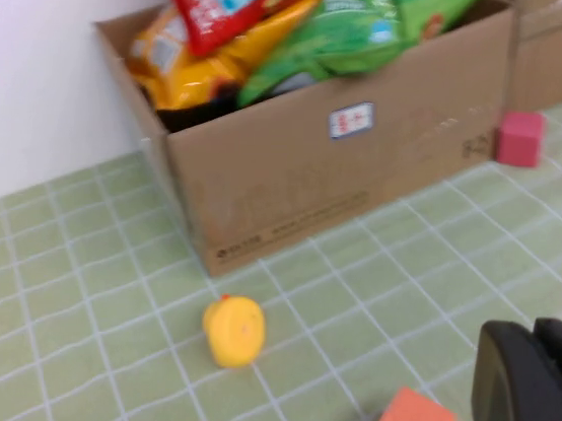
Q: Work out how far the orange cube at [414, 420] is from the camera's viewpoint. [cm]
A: I'd say 37.3 cm.
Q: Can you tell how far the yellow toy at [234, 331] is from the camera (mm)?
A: It's 437 mm away.
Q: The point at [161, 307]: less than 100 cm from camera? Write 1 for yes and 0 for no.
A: 1
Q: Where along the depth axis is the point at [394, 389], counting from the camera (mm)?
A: It's 425 mm away.
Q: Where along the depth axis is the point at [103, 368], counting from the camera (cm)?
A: About 46.2 cm.
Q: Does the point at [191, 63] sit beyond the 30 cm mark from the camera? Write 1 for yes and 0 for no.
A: 1
